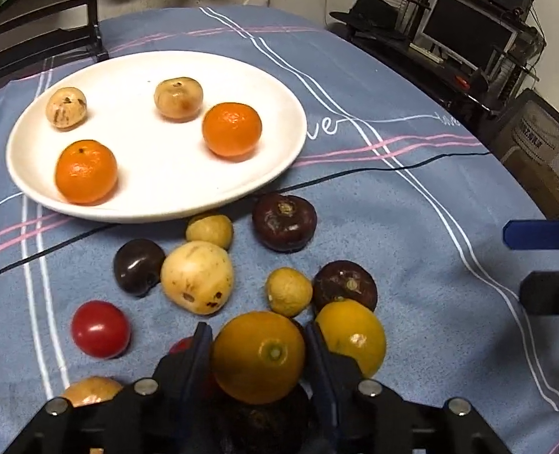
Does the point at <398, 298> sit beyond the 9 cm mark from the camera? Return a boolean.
True

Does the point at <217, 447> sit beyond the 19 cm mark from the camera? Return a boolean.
False

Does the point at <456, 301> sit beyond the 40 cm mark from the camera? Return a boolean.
False

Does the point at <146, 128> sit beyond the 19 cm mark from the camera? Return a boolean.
True

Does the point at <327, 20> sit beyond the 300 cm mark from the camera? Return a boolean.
False

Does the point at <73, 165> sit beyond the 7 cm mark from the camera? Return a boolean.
True

